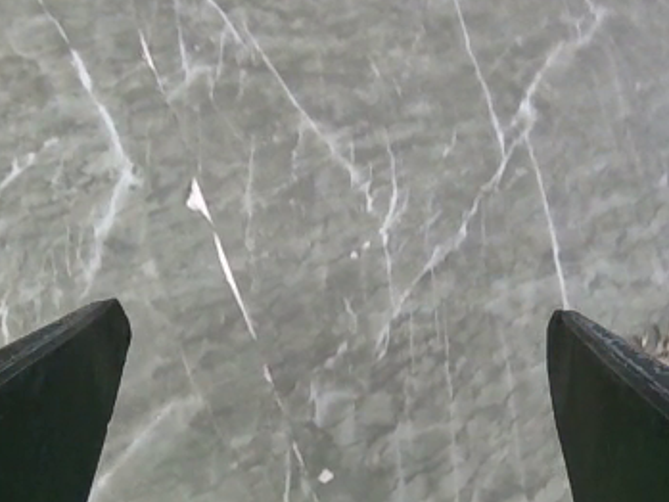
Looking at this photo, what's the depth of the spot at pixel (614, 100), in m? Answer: 0.525
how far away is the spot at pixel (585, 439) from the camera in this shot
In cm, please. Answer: 12.3
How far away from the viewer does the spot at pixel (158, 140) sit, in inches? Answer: 16.8
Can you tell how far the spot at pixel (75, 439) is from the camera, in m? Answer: 0.126
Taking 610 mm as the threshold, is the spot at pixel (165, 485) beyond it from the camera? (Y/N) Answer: N.
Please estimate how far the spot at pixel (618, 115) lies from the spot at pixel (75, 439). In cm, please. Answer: 47.8
